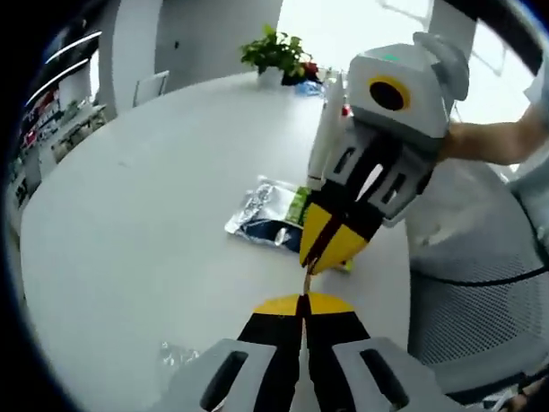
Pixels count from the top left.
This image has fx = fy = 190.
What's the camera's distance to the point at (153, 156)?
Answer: 34.5 centimeters
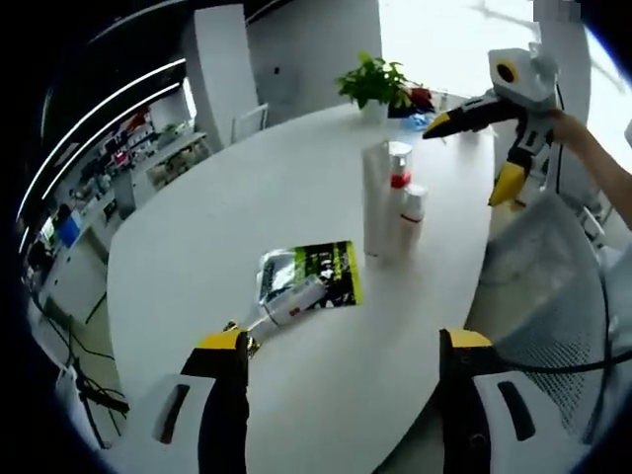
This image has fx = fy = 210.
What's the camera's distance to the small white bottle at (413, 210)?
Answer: 25.2 centimeters
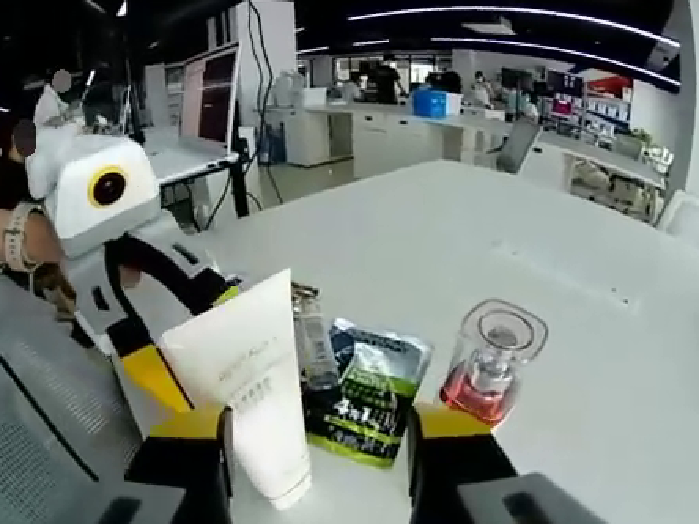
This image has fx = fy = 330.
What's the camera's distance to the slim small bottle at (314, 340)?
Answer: 31.8 centimeters
